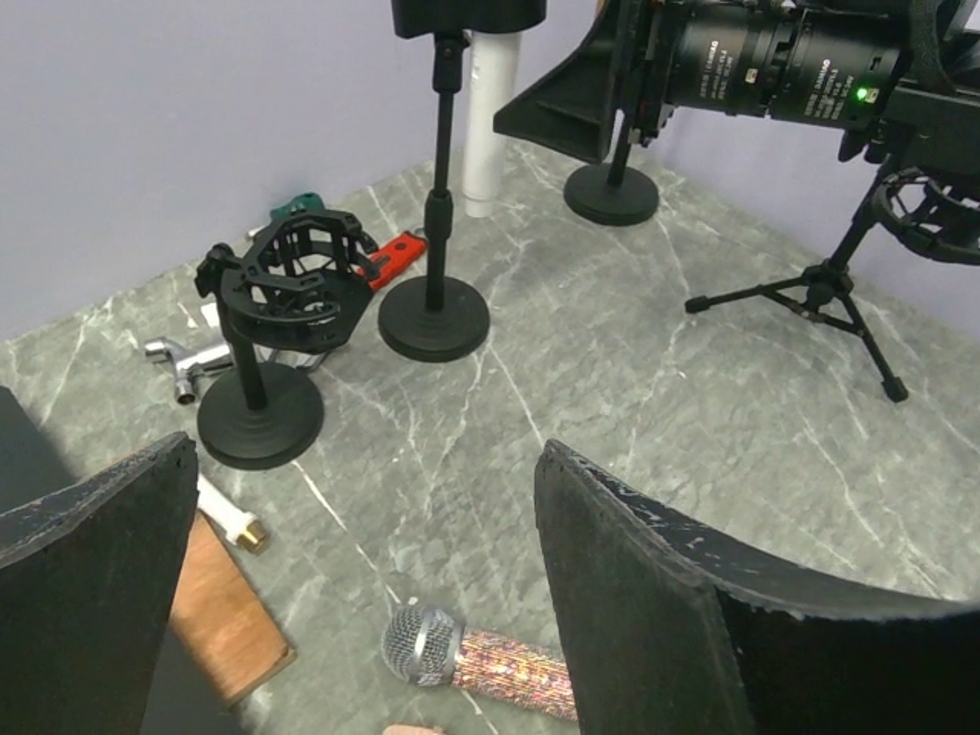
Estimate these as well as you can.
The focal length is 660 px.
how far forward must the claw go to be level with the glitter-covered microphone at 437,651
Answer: 44 mm
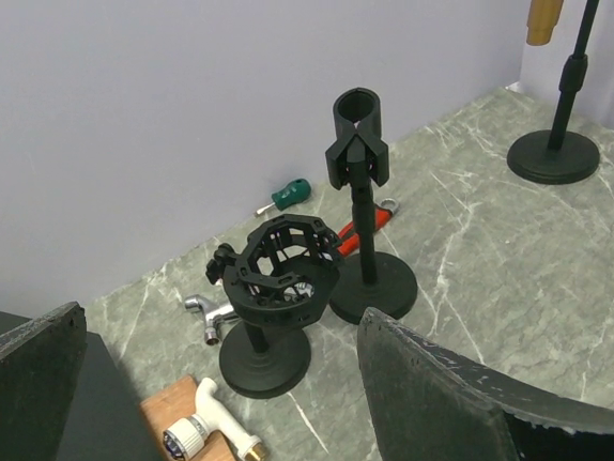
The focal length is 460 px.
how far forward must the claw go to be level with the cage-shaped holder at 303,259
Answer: 188 mm
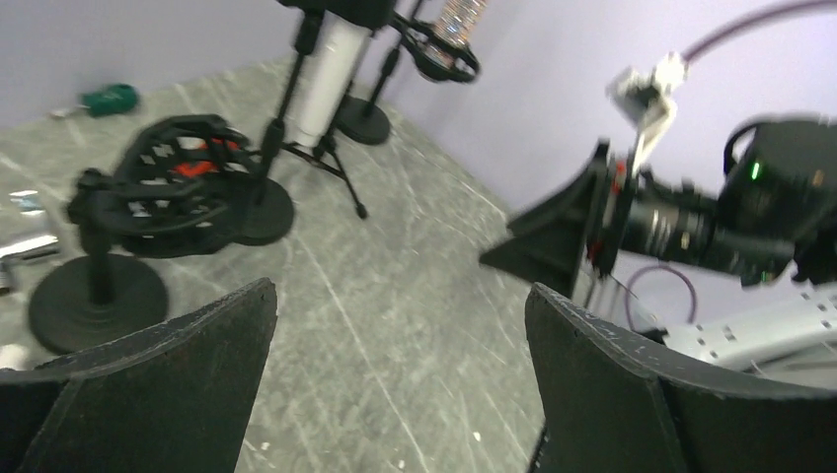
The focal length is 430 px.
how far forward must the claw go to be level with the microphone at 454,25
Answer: 388 mm
